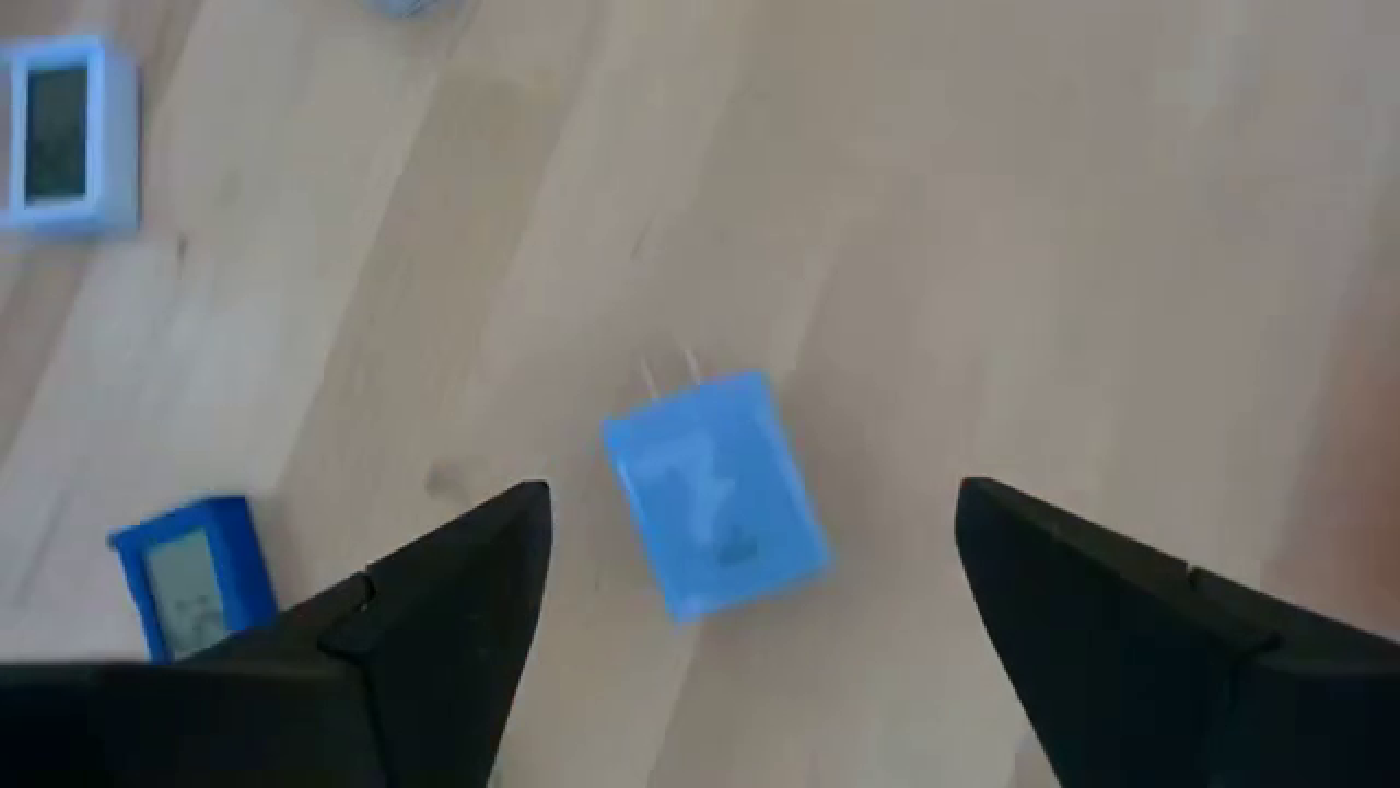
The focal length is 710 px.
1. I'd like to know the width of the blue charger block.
About 4.5 centimetres
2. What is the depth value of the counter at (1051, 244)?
About 20.8 centimetres
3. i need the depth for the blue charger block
About 18.6 centimetres
